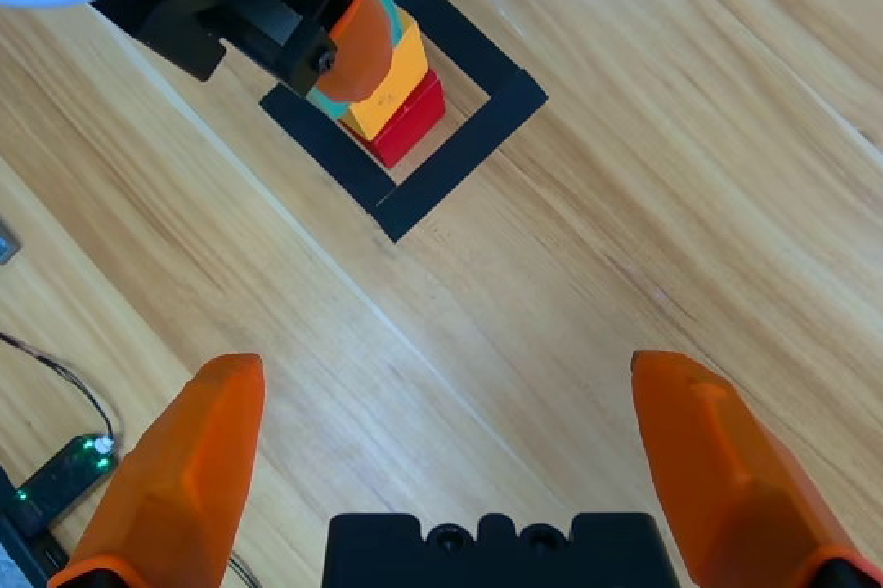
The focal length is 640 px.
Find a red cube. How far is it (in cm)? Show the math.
Location: (414, 108)
Opposite edges: (376, 158), (442, 84)
Size in the image = √((442 - 376)² + (158 - 84)²) = 99 px
Real size ≈ 4.4 cm
Distance = focal length · real size / size in the image = 640 · 4.4 / 99 = 28.4 cm
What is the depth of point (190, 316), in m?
0.32
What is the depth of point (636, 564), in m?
0.07
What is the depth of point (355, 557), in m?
0.08
